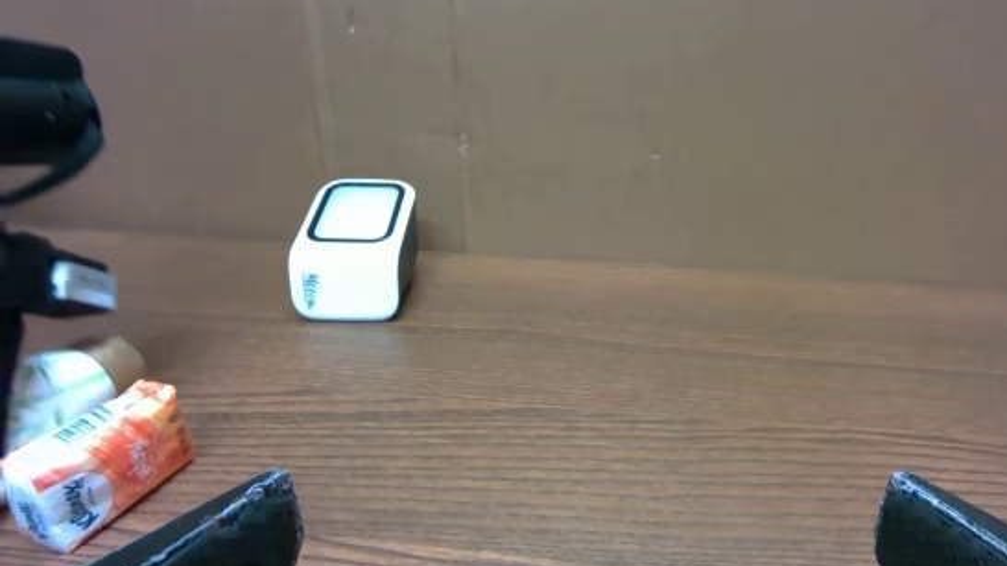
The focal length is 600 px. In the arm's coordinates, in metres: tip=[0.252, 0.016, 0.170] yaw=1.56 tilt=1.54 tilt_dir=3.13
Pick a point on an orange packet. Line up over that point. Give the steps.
Orange packet: at (93, 465)
Where the gripper would land: below the image
Offset right in the image ≈ -0.239 m
Offset up in the image ≈ 0.149 m
Image right, in the arm's axes = (cos(yaw), sin(yaw)) = (cos(1.56), sin(1.56)) = (0.011, 1.000)
Image up, in the arm's axes = (-sin(yaw), cos(yaw)) = (-1.000, 0.011)
Move = offset right · image right + offset up · image up = -0.239 · (0.011, 1.000) + 0.149 · (-1.000, 0.011) = (-0.152, -0.237) m
Target = tip + move = (0.252, 0.016) + (-0.152, -0.237) = (0.100, -0.221) m
Length of the move = √((-0.152)² + (-0.237)²) = 0.282 m
Lined up to begin with (within 0.02 m)? 0.282 ≥ 0.02, so no
